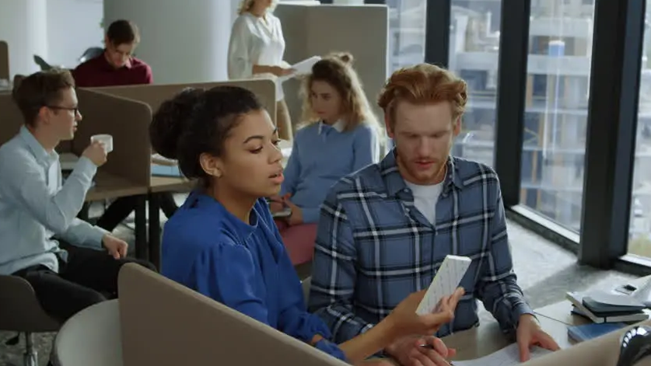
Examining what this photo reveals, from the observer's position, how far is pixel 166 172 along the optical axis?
4.53 meters

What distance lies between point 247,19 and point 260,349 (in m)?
4.80

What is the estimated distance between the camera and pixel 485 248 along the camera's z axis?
2424 millimetres

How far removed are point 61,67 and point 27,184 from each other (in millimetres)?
818

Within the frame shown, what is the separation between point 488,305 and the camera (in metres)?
2.40

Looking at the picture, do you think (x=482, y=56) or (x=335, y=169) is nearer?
(x=335, y=169)

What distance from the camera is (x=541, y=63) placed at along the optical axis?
5.88 m

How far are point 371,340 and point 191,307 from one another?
0.50m

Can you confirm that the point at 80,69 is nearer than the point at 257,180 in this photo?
No

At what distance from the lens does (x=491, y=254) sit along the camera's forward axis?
244 cm

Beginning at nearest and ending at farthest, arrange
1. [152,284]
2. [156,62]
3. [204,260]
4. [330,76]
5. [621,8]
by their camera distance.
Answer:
1. [152,284]
2. [204,260]
3. [330,76]
4. [621,8]
5. [156,62]

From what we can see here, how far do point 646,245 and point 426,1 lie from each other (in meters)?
2.64

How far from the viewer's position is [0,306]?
10.3 feet

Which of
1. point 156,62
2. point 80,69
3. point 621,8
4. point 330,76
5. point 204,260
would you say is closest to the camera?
point 204,260

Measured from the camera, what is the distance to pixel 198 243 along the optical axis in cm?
195

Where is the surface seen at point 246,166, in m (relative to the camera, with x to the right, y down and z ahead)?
(-0.17, -0.04, 2.07)

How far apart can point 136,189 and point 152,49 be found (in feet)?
8.83

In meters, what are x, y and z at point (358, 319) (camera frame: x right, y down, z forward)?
(0.08, 0.32, 2.21)

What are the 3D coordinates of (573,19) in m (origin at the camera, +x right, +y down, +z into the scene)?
(1.46, -0.96, 5.56)

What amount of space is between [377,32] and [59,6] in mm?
5795

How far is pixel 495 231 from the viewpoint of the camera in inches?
95.5

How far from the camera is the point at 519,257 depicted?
539 centimetres

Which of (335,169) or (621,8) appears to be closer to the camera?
(335,169)
